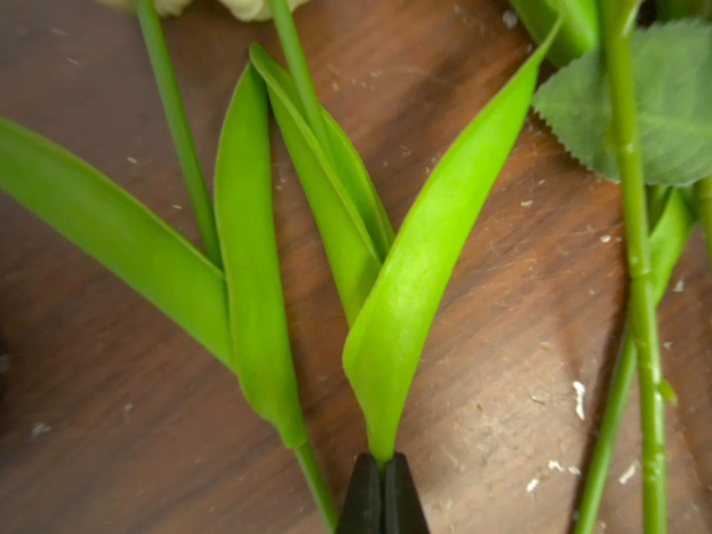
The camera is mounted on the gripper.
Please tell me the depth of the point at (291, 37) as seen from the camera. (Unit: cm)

9.3 centimeters

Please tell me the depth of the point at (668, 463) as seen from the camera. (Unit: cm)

9.7 centimeters

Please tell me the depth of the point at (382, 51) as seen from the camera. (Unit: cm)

10.8 centimeters

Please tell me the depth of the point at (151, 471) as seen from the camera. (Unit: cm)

10.5 centimeters

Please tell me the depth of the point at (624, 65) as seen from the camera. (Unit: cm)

7.6 centimeters

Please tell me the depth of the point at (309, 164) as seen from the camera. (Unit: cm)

9.3 centimeters

